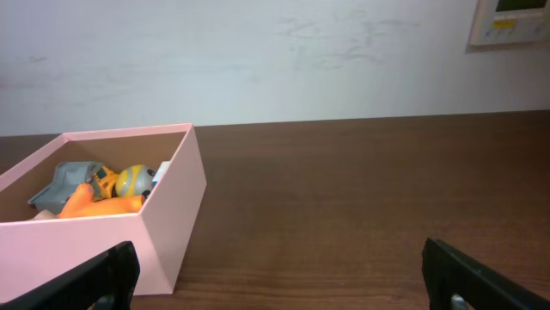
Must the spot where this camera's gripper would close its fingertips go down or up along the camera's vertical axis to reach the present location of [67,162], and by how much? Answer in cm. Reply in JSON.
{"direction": "up", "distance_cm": 2.4}

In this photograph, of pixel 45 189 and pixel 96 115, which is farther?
pixel 96 115

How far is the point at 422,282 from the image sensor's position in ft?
0.869

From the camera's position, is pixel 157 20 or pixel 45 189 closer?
pixel 45 189

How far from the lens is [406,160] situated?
455mm

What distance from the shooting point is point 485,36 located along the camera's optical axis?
515 mm

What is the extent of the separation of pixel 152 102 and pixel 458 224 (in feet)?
1.992

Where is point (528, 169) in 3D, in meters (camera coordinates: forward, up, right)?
(0.409, -0.023, 0.379)

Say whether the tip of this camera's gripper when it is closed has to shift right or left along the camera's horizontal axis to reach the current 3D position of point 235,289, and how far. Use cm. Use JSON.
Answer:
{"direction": "left", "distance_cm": 3.6}

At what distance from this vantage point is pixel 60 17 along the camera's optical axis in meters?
0.549

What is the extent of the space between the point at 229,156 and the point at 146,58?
283mm

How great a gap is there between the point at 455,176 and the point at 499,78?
0.307m

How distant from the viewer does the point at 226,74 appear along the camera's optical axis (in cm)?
58.7

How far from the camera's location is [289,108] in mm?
616

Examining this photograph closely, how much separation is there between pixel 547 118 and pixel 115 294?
2.502ft

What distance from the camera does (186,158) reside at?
34.9 cm

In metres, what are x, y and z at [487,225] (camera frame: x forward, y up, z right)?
(0.321, -0.083, 0.250)

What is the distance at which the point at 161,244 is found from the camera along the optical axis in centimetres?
26.0

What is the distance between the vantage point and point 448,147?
480 millimetres

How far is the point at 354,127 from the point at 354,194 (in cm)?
22.7

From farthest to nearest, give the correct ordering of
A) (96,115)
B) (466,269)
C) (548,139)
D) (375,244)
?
1. (96,115)
2. (548,139)
3. (375,244)
4. (466,269)

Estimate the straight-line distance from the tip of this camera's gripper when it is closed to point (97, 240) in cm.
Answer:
20.4

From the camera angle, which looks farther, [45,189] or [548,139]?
[548,139]

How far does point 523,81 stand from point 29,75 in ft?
3.434

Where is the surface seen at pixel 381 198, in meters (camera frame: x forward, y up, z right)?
(0.377, -0.060, 0.148)

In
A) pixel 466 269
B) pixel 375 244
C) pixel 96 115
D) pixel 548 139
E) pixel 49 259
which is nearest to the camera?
pixel 466 269

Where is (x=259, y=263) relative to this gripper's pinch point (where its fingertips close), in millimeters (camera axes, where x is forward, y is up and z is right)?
(205, -82, -13)
